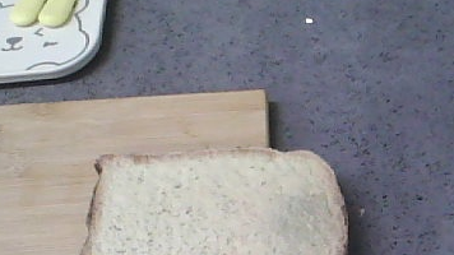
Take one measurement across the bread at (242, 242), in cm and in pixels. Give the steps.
Real span ≈ 13.7 cm
Endpoints: (81, 251), (346, 237)
Apparent span = sqrt((346 - 81)^2 + (251 - 237)^2) = 265 px
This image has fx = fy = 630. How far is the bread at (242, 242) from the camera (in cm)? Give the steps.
Distance from the camera = focal length * real span / apparent span = 630 * 13.7 / 265 = 32.6 cm
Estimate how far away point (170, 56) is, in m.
0.463
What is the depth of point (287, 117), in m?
0.419
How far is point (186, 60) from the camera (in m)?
0.460
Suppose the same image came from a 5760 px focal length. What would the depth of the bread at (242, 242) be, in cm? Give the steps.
Distance from the camera = focal length * real span / apparent span = 5760 * 13.7 / 265 = 297.8 cm
